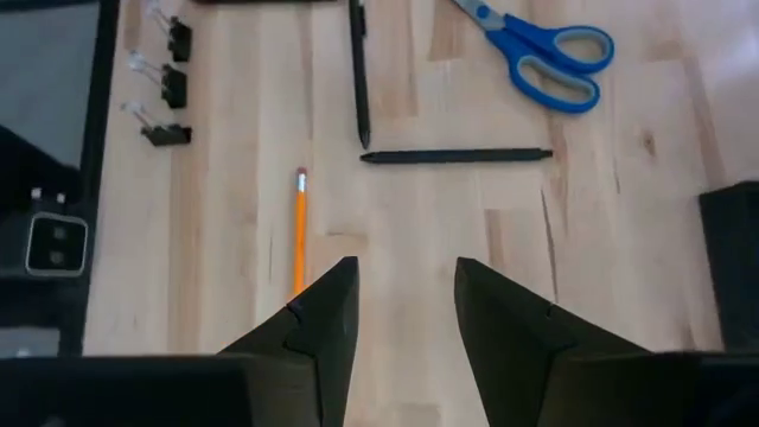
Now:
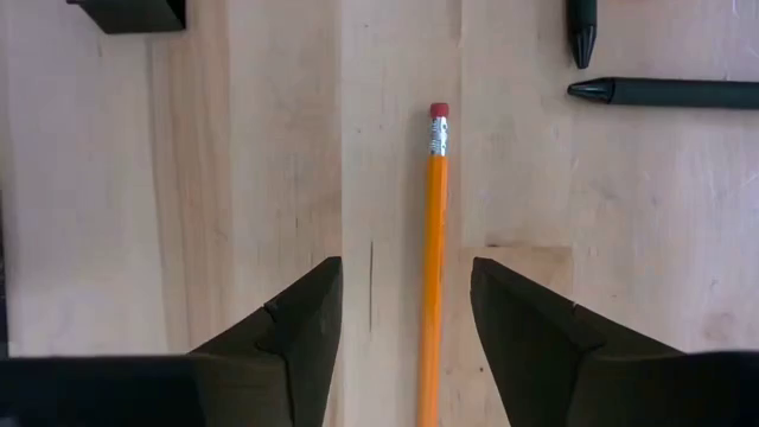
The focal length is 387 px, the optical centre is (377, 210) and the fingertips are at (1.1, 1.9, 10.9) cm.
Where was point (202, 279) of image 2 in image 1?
[189, 258]
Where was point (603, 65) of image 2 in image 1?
[375, 146]
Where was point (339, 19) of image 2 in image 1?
[258, 134]
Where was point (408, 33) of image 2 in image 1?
[289, 138]
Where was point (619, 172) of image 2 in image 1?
[388, 195]
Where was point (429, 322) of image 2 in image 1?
[297, 277]
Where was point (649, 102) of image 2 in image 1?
[396, 161]
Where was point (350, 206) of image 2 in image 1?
[261, 218]
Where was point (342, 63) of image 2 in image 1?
[259, 152]
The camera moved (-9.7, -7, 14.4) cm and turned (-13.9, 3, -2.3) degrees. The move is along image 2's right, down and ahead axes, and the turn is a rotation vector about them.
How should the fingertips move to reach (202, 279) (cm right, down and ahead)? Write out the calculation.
Same point in image 1: (189, 258)
Lens distortion: small
With the camera's turn undone = (189, 258) rotated by (13.9, -3, 2.3) degrees = (163, 155)
Disparity in y = 155 − 279 = -124 px
Pixels from centre = 155 − 210 = -55 px
Depth = (focal length × move down − pixels from centre × move ahead) ÷ disparity = (387 × (-7) − (-55) × 14.4) ÷ (-124) = (-2709 − (-792)) ÷ (-124) = -1917 ÷ (-124) = 15.5 cm
Right of the camera = (x − centre x) × depth ÷ focal length = (202 − 377) × 15.5 ÷ 387 = -7.0 cm
Down from the camera = (y − centre y) × depth ÷ focal length = (279 − 210) × 15.5 ÷ 387 = 2.8 cm
Offset = (right, down, depth) − fingertips = (-7.0, 2.8, 15.5) − (1.1, 1.9, 10.9) = (-8.1, 0.9, 4.6) cm
Between the fingers? no
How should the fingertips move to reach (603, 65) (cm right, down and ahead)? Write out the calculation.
Same point in image 1: (375, 146)
Lens distortion: small
With the camera's turn undone = (375, 146) rotated by (13.9, -3, 2.3) degrees = (358, 43)
Disparity in x = 358 − 603 = -245 px
Pixels from centre = 358 − 377 = -19 px
Depth = (focal length × move right − pixels from centre × move ahead) ÷ disparity = (387 × (-9.7) − (-19) × 14.4) ÷ (-245) = (-3753.9 − (-273.6)) ÷ (-245) = -3480.3 ÷ (-245) = 14.2 cm
Right of the camera = (x − centre x) × depth ÷ focal length = (603 − 377) × 14.2 ÷ 387 = 8.3 cm
Down from the camera = (y − centre y) × depth ÷ focal length = (65 − 210) × 14.2 ÷ 387 = -5.3 cm
Offset = (right, down, depth) − fingertips = (8.3, -5.3, 14.2) − (1.1, 1.9, 10.9) = (7.2, -7.2, 3.3) cm
Between the fingers? no
